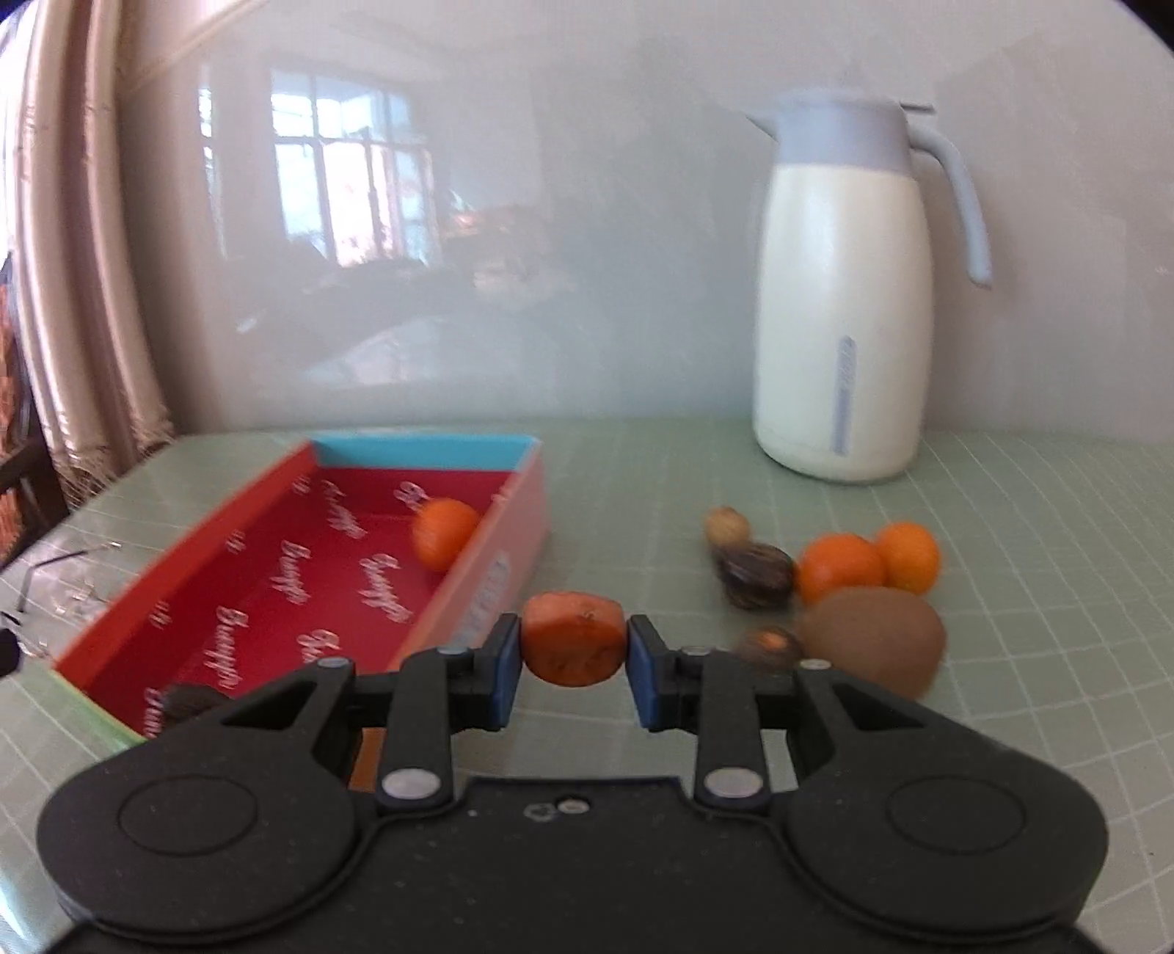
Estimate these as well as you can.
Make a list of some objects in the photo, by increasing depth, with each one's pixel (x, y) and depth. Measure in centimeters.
- orange fruit: [568, 639]; 11.6 cm
- dark brown mushroom: [180, 703]; 16.5 cm
- brown kiwi: [892, 639]; 16.8 cm
- orange fruit: [830, 563]; 21.8 cm
- orange fruit: [910, 555]; 22.0 cm
- dark brown mushroom: [753, 576]; 23.5 cm
- orange fruit: [442, 528]; 27.5 cm
- white thermos jug: [844, 328]; 29.3 cm
- red box: [313, 559]; 31.1 cm

